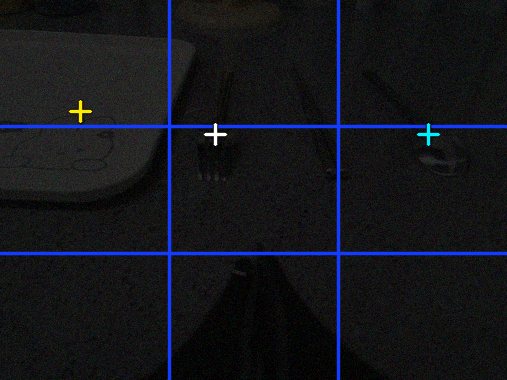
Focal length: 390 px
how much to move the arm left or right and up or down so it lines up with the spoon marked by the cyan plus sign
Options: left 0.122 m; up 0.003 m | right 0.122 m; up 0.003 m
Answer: right 0.122 m; up 0.003 m
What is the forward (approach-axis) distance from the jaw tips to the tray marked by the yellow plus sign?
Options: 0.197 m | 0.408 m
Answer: 0.197 m
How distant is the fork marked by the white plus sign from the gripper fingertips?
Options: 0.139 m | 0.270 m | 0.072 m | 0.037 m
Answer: 0.139 m
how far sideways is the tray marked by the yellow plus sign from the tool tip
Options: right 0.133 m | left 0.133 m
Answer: left 0.133 m
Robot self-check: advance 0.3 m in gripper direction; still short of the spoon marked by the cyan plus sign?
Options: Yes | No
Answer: No
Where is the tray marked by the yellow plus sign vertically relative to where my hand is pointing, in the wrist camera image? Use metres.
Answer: Up 0.016 m.
